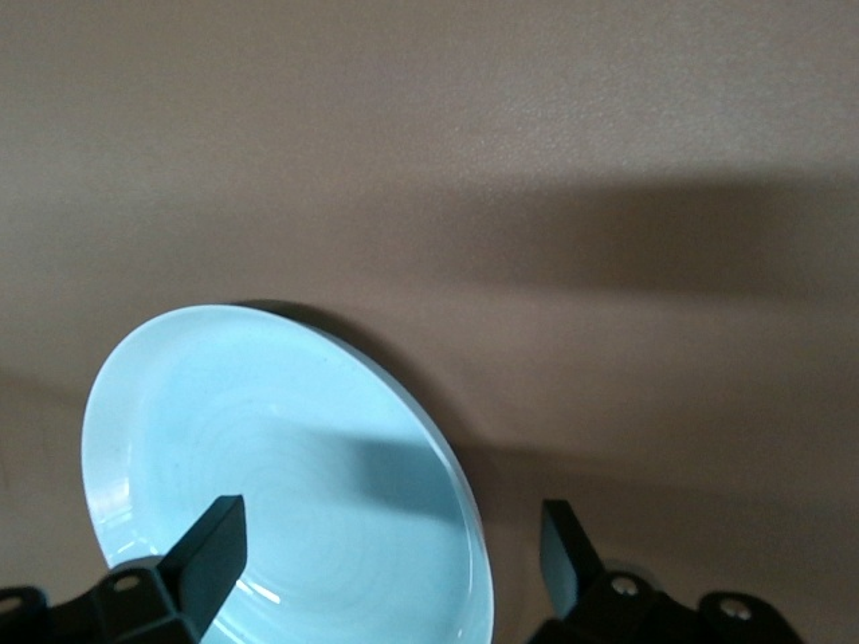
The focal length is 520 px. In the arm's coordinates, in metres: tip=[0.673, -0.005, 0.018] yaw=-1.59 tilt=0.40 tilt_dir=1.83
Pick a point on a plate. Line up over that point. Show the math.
Plate: pixel (219, 399)
Spot straight below the gripper: (416, 490)
Error right in the image ≈ -0.084 m
Error up in the image ≈ 0.021 m
Image right, in the arm's axes = (cos(yaw), sin(yaw)) = (cos(-1.59), sin(-1.59)) = (-0.019, -1.000)
Image up, in the arm's axes = (-sin(yaw), cos(yaw)) = (1.000, -0.019)
Move = error right · image right + error up · image up = -0.084 · (-0.019, -1.000) + 0.021 · (1.000, -0.019) = (0.023, 0.084) m
Goal = tip + move = (0.673, -0.005) + (0.023, 0.084) = (0.696, 0.079) m
Length of the move = √(0.023² + 0.084²) = 0.087 m
Already lined up (within 0.02 m)? 0.087 ≥ 0.02, so no
